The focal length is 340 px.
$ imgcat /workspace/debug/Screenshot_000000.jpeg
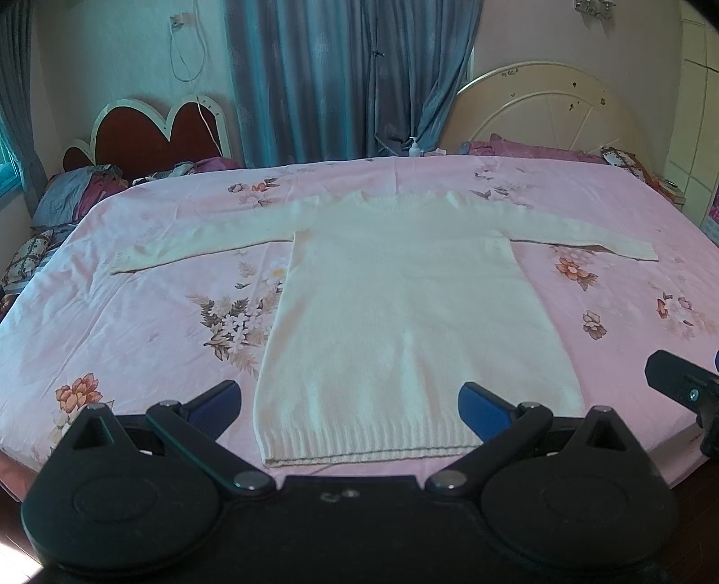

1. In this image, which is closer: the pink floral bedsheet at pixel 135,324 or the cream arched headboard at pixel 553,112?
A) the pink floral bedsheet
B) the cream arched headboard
A)
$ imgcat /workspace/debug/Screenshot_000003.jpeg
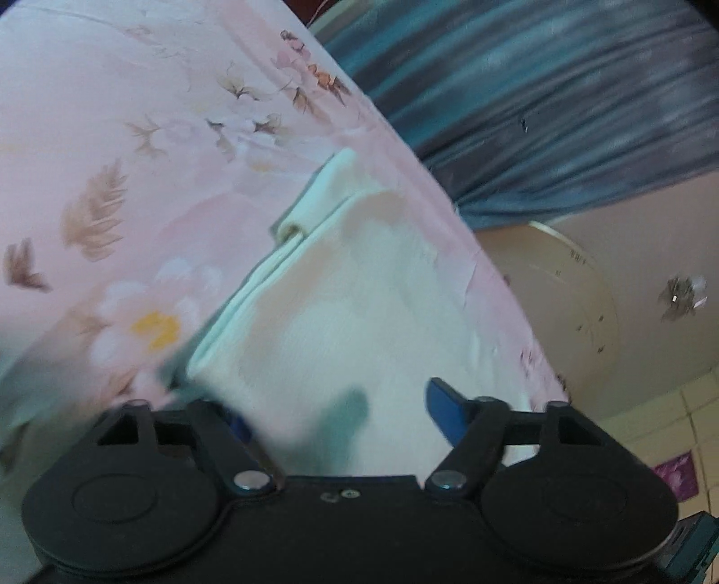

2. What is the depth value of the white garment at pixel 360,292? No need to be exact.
0.2 meters
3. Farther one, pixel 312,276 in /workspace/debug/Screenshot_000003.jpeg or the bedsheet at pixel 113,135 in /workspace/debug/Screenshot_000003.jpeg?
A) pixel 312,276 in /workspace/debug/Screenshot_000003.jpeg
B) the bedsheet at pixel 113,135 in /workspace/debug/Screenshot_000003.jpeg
A)
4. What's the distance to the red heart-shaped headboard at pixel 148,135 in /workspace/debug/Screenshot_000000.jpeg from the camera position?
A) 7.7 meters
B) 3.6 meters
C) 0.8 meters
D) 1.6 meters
D)
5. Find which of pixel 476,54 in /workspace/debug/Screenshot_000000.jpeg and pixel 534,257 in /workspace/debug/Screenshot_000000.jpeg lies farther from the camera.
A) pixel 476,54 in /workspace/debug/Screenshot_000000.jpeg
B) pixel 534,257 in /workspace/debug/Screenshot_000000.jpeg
A)
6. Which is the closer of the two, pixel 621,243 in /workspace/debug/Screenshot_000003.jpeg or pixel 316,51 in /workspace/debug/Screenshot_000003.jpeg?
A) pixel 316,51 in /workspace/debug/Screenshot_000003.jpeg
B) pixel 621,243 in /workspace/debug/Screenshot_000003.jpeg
A)
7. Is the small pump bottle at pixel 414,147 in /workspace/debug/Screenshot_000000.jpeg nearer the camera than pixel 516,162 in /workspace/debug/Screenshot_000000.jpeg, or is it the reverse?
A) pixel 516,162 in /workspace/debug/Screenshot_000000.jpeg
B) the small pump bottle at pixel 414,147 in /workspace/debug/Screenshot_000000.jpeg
A)
